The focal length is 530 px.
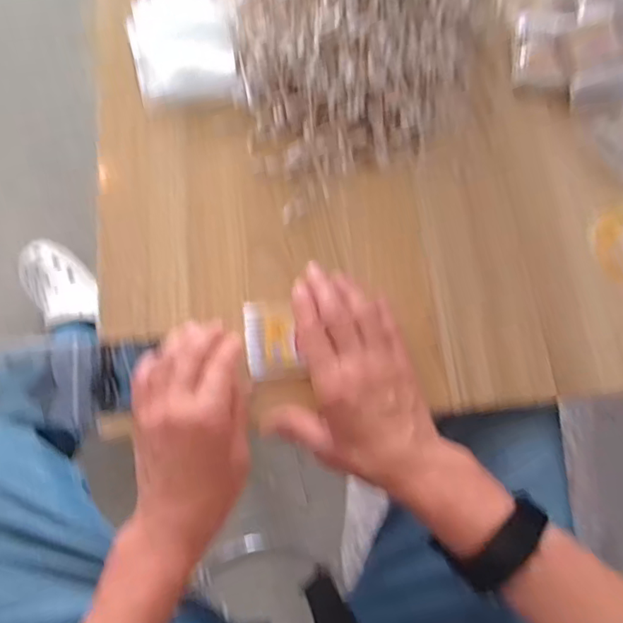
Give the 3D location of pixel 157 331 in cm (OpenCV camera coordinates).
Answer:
(-13.2, 1.7, 44.3)

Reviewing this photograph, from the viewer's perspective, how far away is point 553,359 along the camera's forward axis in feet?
1.624

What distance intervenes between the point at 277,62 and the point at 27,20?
0.777 meters

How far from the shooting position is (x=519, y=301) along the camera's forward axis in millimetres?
504

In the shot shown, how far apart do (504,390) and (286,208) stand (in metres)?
0.246

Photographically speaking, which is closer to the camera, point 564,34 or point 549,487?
point 549,487

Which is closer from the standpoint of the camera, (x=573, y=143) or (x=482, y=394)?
(x=482, y=394)

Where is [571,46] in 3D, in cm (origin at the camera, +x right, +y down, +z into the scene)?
(25.1, -26.0, 54.3)

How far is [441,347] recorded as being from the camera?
1.576ft

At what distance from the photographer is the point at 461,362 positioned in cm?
48.0

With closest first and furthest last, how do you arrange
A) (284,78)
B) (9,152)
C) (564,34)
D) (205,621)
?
1. (205,621)
2. (284,78)
3. (564,34)
4. (9,152)

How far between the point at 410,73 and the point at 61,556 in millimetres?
500

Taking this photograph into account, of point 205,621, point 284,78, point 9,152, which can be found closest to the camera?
point 205,621

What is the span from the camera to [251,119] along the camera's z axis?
496 mm

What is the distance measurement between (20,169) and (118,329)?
2.295 feet

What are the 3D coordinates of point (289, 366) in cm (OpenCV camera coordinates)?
(-2.0, 4.5, 45.1)

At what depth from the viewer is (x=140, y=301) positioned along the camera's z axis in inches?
17.54

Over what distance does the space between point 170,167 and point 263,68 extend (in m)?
0.132

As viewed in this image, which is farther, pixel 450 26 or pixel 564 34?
pixel 564 34

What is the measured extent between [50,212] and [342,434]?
850mm

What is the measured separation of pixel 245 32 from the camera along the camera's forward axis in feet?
1.667

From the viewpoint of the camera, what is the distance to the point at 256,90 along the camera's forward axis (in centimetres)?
49.9

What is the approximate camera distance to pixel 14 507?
1.370 ft
